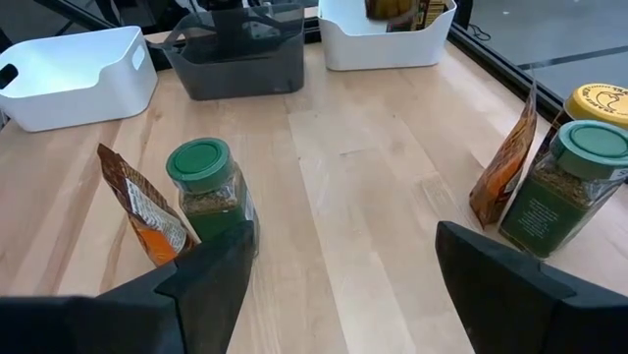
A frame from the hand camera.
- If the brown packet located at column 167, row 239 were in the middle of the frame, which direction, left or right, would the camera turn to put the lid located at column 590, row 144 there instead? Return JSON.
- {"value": "right"}
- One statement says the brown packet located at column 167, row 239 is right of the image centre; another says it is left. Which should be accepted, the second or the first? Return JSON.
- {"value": "the second"}
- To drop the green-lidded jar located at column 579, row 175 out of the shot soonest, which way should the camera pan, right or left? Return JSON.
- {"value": "left"}
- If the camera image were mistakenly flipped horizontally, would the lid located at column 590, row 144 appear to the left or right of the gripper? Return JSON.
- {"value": "left"}
